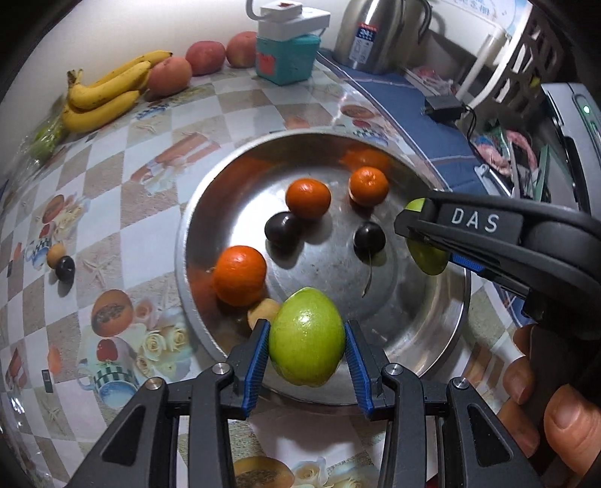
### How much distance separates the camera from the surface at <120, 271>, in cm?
15.5 centimeters

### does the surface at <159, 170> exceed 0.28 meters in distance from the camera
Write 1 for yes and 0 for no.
0

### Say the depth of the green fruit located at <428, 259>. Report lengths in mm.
142 millimeters

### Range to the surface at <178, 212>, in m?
0.181 meters

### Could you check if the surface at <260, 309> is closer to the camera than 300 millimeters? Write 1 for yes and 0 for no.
1

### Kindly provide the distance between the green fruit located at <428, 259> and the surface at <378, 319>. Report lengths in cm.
6.3 centimeters

